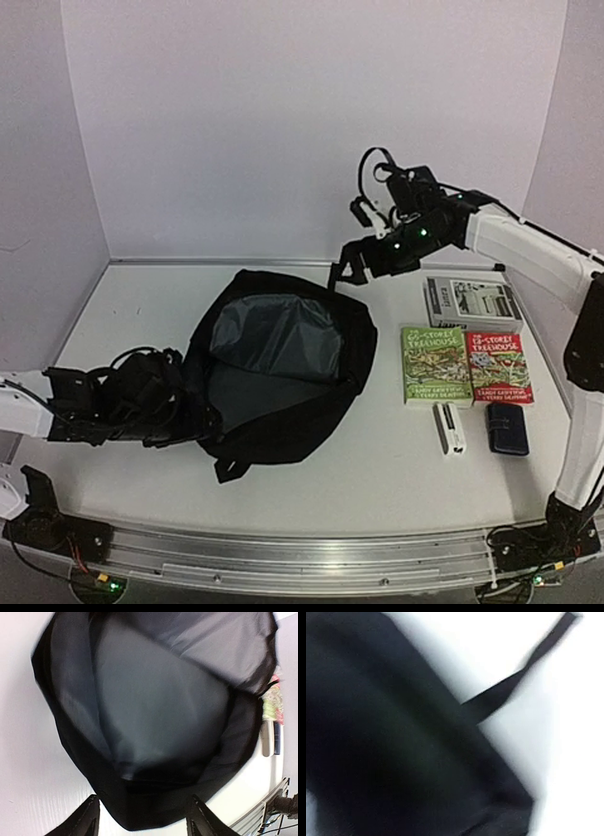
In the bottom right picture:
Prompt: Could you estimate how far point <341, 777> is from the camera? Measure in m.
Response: approx. 0.28 m

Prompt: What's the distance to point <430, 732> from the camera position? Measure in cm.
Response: approx. 28 cm

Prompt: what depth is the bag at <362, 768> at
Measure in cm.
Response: approx. 28 cm

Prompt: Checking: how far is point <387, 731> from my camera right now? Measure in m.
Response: approx. 0.28 m

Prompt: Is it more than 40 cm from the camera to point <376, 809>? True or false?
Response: false

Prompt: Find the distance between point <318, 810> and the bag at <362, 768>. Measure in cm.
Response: approx. 6 cm

